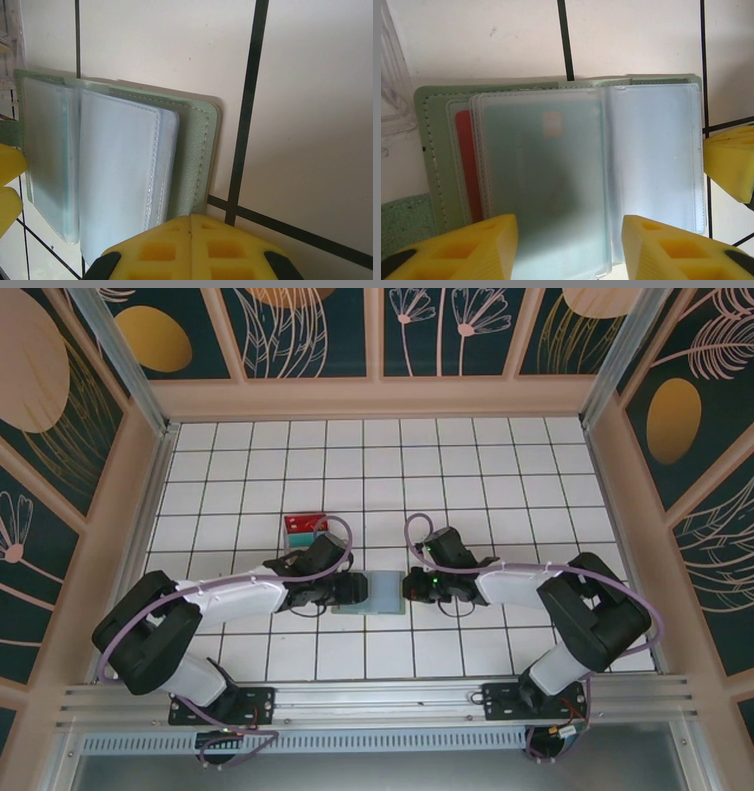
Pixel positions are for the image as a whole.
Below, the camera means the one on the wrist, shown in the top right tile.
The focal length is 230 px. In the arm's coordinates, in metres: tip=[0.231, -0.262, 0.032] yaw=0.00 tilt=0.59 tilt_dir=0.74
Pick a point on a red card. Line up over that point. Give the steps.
Red card: pixel (462, 157)
Where the gripper would land: (558, 215)
Error right in the picture ≈ -0.038 m
Error up in the picture ≈ 0.028 m
Picture right, in the arm's axes = (cos(yaw), sin(yaw)) = (cos(0.00), sin(0.00)) = (1.000, 0.000)
Picture up, in the arm's axes = (-sin(yaw), cos(yaw)) = (0.000, 1.000)
Move = error right × picture right + error up × picture up = -0.038 × (1.000, 0.000) + 0.028 × (0.000, 1.000) = (-0.038, 0.028) m
Target = tip + move = (0.231, -0.262) + (-0.038, 0.028) = (0.193, -0.234) m
Distance to move = √((-0.038)² + 0.028²) = 0.047 m
Lined up to begin with (within 0.02 m)? 0.047 ≥ 0.02, so no
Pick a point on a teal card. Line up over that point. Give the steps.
Teal card: pixel (537, 175)
Where the gripper would land: (558, 215)
Error right in the picture ≈ -0.009 m
Error up in the picture ≈ 0.019 m
Picture right, in the arm's axes = (cos(yaw), sin(yaw)) = (cos(0.00), sin(0.00)) = (1.000, 0.000)
Picture up, in the arm's axes = (-sin(yaw), cos(yaw)) = (0.000, 1.000)
Move = error right × picture right + error up × picture up = -0.009 × (1.000, 0.000) + 0.019 × (0.000, 1.000) = (-0.009, 0.019) m
Target = tip + move = (0.231, -0.262) + (-0.009, 0.019) = (0.222, -0.243) m
Distance to move = √((-0.009)² + 0.019²) = 0.021 m
Lined up to begin with (within 0.02 m)? 0.021 ≥ 0.02, so no
